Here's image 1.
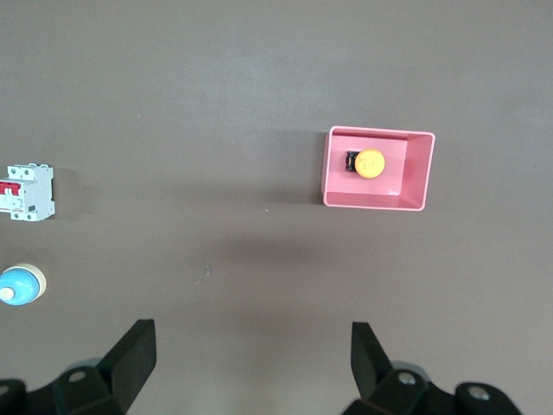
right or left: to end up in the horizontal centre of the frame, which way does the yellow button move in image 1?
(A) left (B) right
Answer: (A)
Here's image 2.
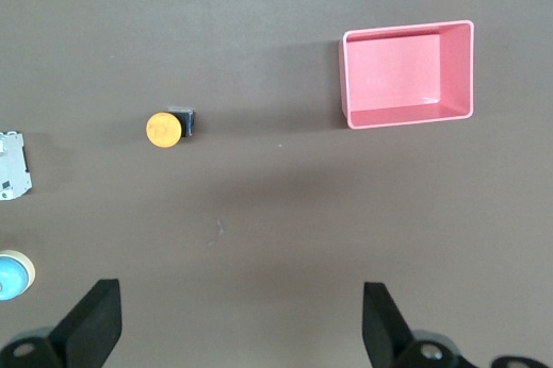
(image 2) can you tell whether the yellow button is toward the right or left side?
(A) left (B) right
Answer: (A)
